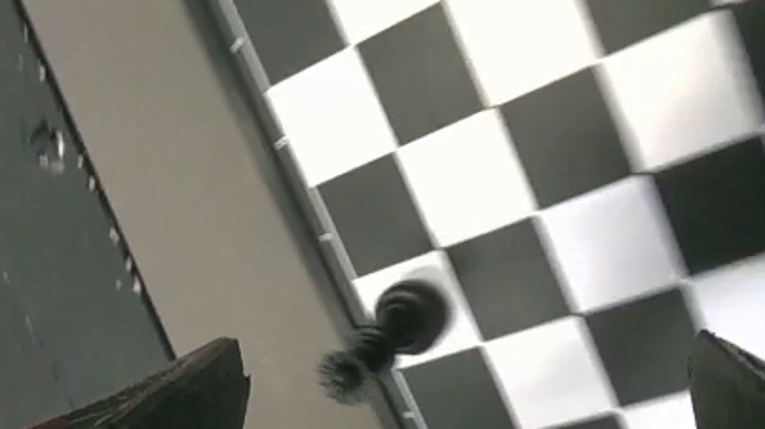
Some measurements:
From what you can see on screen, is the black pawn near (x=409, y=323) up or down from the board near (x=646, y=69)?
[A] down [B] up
A
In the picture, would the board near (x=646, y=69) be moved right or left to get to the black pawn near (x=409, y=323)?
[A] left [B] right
A
